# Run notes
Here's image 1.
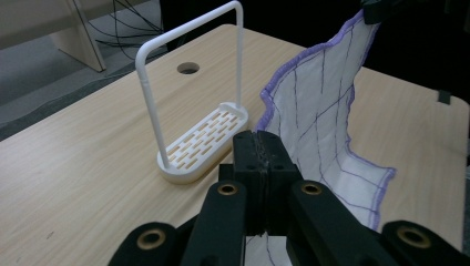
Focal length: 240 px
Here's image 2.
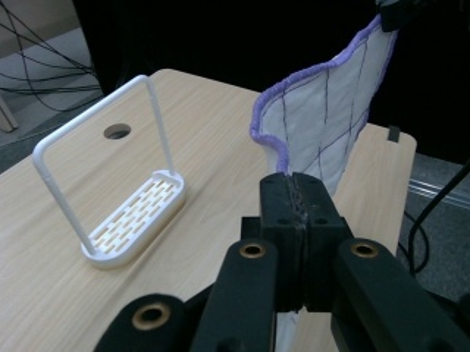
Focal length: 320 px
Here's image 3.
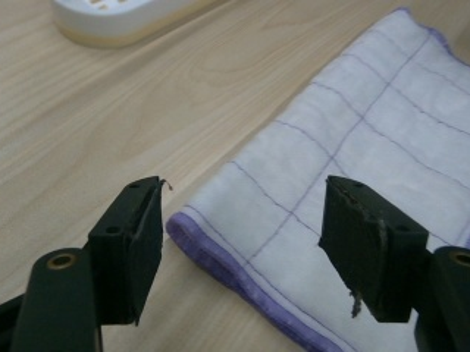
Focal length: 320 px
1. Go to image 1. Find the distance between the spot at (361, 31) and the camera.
22.4 centimeters or so.
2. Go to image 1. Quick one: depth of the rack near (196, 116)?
41.9 centimeters.
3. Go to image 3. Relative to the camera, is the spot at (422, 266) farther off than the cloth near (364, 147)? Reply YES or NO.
NO
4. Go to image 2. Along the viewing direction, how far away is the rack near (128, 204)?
Roughly 46.8 centimeters.
